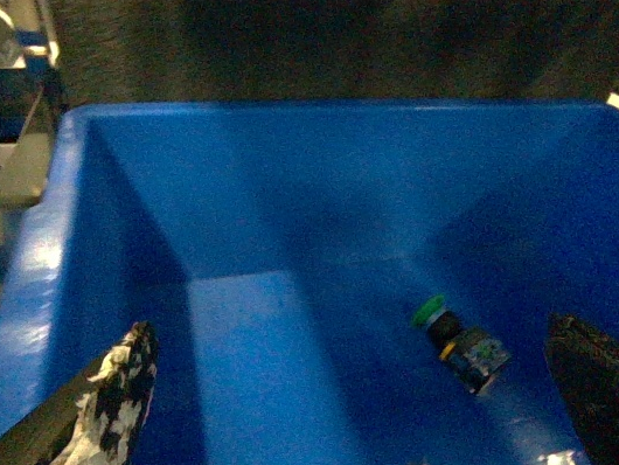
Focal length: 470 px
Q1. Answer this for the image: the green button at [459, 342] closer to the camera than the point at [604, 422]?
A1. Nope.

